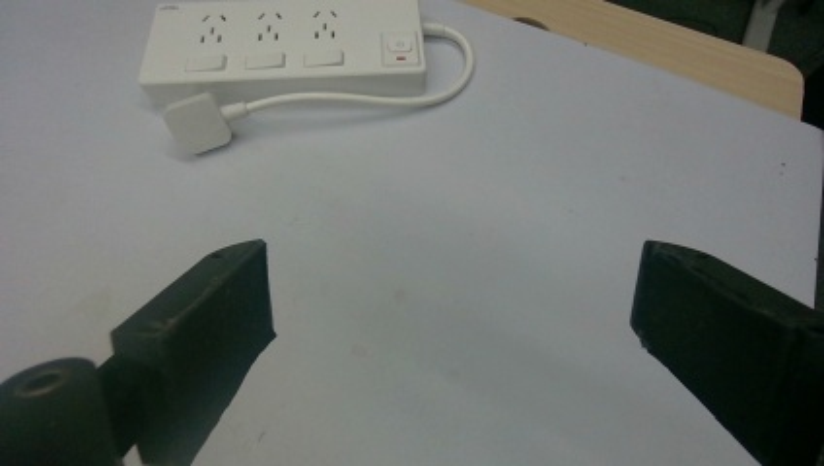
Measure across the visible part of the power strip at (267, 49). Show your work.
Physical span ≈ 20.9 cm
Edge pixels: (145, 54), (421, 44)
Span in the image = √((421 − 145)² + (54 − 44)²) = 276 px
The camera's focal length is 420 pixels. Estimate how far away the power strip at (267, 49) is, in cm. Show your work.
Distance from the camera = focal length × physical span / span in the image = 420 × 20.9 / 276 = 31.8 cm
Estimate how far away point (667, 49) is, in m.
0.39
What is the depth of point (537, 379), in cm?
24.8
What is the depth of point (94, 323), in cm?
25.8
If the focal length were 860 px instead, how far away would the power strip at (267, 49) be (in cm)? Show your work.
Distance from the camera = focal length × physical span / span in the image = 860 × 20.9 / 276 = 65.1 cm
